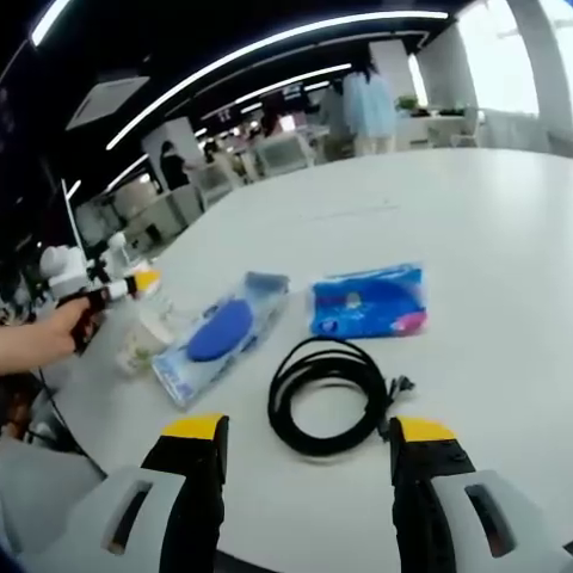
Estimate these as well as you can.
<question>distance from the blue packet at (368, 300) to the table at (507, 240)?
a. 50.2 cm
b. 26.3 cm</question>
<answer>b</answer>
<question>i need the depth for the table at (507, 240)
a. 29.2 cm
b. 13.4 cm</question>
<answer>a</answer>
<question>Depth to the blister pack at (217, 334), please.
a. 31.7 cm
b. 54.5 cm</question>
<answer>a</answer>
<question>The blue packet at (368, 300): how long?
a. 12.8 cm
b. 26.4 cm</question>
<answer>a</answer>
